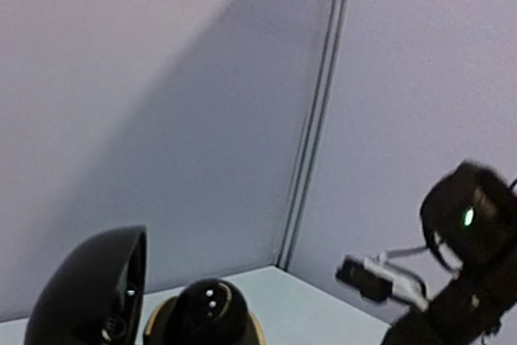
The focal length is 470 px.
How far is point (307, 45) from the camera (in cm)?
91.1
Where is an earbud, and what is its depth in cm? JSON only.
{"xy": [207, 317], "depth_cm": 7.5}
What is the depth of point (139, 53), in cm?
65.1
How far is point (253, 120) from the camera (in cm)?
86.4
